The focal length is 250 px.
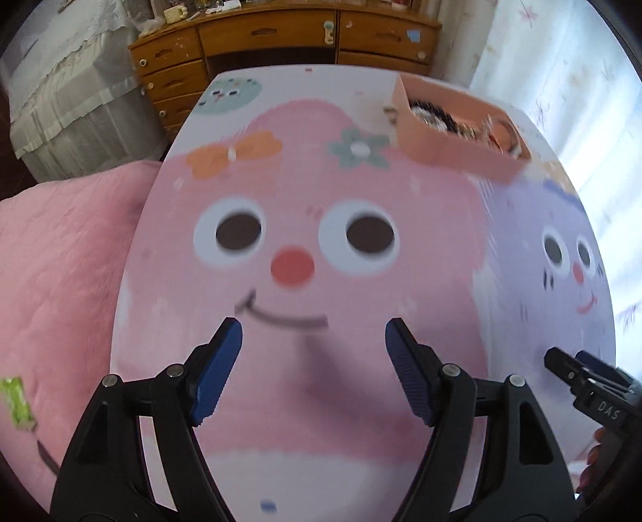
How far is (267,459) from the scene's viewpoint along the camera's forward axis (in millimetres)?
130

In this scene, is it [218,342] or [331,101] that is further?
[331,101]

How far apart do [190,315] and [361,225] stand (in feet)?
0.532

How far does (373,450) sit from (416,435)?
0.034m

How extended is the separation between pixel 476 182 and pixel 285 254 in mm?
231

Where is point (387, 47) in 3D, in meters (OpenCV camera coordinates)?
(0.249, -0.701, 0.604)

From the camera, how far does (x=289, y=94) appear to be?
302 millimetres

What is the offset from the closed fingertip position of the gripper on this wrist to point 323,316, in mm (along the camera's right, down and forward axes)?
(6, 13, 47)

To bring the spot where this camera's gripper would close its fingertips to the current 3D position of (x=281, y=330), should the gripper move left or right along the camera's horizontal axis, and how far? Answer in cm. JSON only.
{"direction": "left", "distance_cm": 2.4}

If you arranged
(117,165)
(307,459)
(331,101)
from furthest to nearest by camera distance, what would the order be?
(117,165)
(331,101)
(307,459)

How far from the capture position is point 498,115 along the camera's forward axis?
252 millimetres

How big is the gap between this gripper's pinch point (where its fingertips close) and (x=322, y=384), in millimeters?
64

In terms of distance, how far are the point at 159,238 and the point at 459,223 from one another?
0.963ft

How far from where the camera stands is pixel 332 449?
135mm

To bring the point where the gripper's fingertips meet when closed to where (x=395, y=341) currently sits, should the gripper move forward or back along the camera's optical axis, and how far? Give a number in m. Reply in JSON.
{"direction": "back", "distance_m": 0.029}

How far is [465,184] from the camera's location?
0.234m

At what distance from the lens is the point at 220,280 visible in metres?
0.189

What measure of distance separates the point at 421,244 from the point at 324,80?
11.94 inches

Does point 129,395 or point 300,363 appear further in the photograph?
point 300,363

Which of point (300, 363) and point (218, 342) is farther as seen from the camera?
point (300, 363)

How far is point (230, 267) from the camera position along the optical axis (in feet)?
0.635

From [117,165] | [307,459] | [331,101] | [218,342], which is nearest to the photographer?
[218,342]

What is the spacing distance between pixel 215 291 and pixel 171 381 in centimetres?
12.6

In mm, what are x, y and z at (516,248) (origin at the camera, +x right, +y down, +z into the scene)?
(216, -3, 200)

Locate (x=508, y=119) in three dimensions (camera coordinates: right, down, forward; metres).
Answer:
(0.281, -0.193, 0.237)

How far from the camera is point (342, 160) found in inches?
9.55

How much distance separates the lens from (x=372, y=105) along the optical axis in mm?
292
